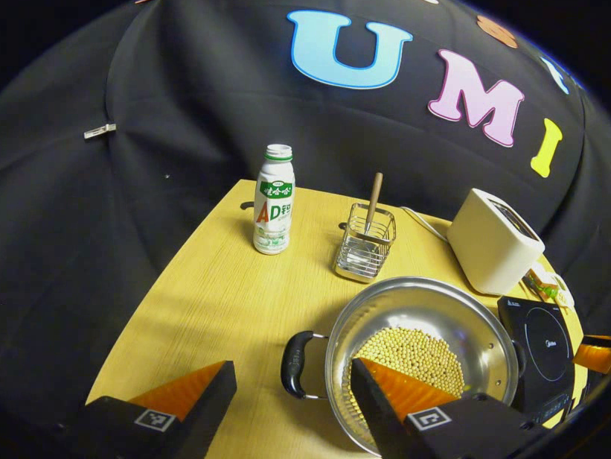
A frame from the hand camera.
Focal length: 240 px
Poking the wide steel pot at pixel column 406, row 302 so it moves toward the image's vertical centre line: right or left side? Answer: right
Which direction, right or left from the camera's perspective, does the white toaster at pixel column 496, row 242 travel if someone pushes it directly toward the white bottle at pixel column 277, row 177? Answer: left
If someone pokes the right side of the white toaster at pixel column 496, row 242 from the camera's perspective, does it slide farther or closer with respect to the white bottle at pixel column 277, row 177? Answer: closer
